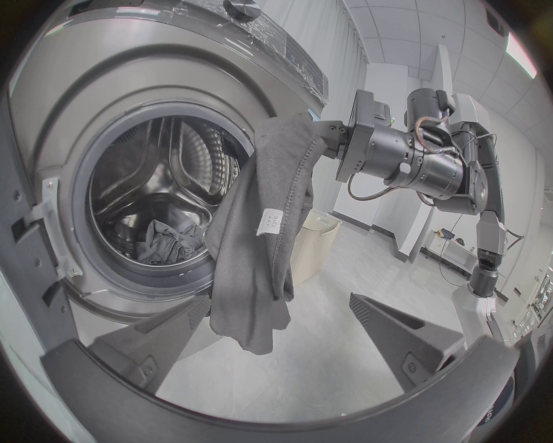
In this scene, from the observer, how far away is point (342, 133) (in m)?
0.131

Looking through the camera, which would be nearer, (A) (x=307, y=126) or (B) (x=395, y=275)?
(A) (x=307, y=126)

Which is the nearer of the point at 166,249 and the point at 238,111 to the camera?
the point at 238,111

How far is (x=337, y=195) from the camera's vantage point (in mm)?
2250

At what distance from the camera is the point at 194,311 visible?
77mm

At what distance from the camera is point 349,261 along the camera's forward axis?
1169 mm

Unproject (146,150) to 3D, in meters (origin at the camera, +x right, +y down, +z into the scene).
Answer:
(-0.357, -0.197, 0.305)

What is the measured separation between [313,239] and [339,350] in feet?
1.623

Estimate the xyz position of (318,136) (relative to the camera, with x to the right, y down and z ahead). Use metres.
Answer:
(0.040, -0.080, 0.126)

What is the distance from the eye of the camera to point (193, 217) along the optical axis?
21.03 inches

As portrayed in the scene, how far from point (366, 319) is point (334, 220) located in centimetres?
90.4

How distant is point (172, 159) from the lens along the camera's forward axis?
1.206 feet

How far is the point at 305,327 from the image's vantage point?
0.550 meters

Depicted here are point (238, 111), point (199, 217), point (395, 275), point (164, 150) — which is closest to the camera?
point (238, 111)

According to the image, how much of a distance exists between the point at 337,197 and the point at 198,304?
246.3 centimetres

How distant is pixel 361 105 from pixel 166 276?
0.410 metres

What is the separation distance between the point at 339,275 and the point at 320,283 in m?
0.207

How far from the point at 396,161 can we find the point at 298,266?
2.169 feet

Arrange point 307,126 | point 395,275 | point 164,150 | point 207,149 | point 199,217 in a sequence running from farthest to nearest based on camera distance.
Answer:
point 395,275 > point 199,217 > point 207,149 > point 164,150 > point 307,126

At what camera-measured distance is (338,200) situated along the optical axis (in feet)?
7.434

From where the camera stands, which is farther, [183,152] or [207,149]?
[207,149]

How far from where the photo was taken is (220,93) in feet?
0.546

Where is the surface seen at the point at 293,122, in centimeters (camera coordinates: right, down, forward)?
(1.7, -9.4, 12.4)
